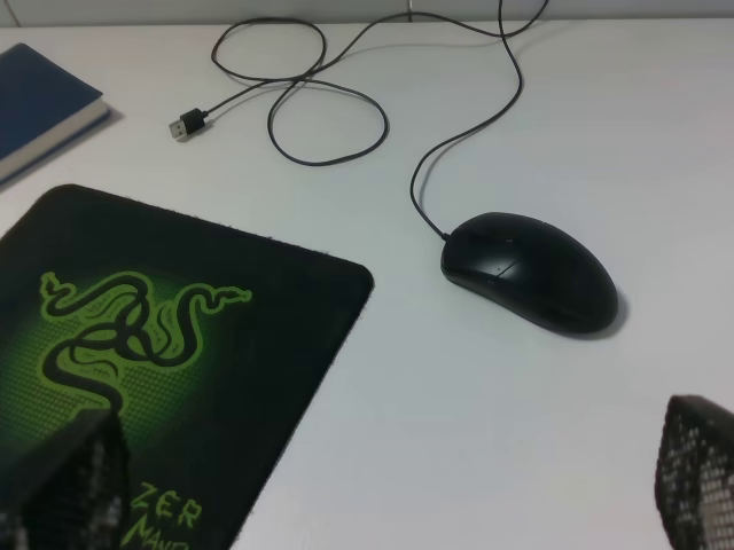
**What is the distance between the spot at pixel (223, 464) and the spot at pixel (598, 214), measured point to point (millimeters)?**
293mm.

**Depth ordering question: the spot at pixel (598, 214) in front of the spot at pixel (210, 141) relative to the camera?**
Yep.

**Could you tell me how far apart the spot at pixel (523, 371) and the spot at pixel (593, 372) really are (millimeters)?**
39mm.

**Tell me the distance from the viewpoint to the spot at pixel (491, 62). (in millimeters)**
597mm.

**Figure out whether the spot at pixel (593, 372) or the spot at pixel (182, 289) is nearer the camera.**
The spot at pixel (593, 372).

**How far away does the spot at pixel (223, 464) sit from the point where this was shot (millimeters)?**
389mm.

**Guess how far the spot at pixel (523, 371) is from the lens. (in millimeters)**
410mm.

